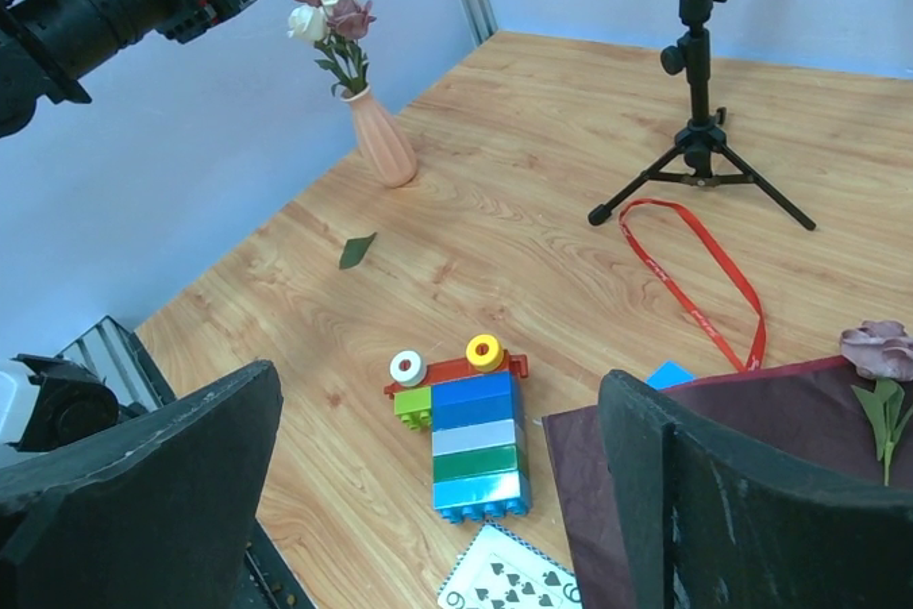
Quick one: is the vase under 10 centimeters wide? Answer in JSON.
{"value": true}
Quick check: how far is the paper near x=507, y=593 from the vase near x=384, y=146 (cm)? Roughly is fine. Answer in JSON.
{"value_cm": 50}
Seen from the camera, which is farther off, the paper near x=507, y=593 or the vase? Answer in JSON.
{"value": "vase"}
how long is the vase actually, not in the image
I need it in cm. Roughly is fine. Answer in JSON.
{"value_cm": 12}
